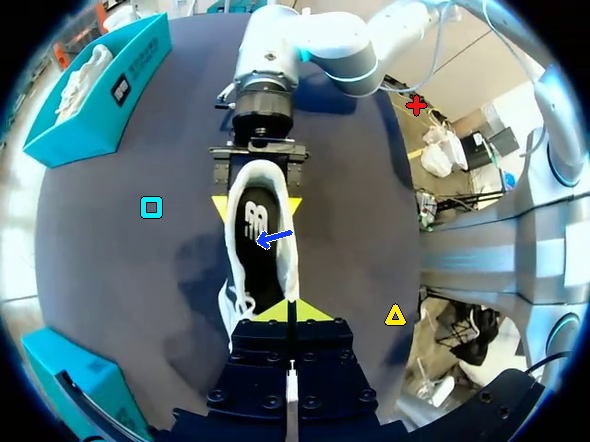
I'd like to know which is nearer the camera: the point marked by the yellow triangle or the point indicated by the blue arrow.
the point indicated by the blue arrow
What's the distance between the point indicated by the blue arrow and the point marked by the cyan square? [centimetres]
18.8 cm
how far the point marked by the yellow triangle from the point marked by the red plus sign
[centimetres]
250.3 cm
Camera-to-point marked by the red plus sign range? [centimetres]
169.5 cm
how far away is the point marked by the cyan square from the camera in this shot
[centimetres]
25.0 cm
